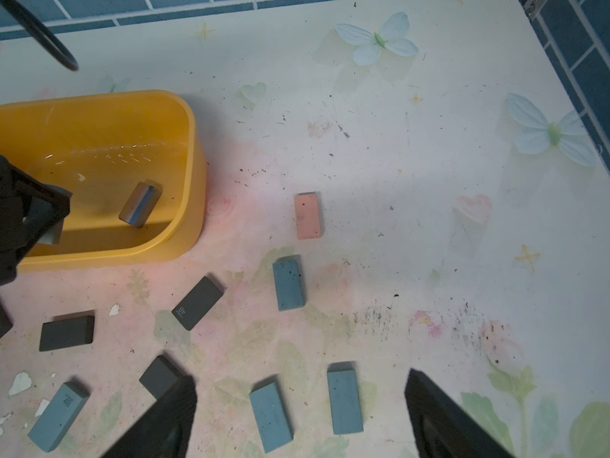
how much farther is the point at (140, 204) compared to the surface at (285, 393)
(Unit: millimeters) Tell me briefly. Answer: Around 40 mm, I think.
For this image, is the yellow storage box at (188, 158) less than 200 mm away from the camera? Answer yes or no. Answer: no
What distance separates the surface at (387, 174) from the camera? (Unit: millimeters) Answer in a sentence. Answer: The depth is 303 mm.
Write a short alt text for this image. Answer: Small blocks scattered beside a yellow bin
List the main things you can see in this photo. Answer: yellow bin, small rectangular blocks, patterned surface, gripper parts
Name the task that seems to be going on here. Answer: putting small blocks into a bin
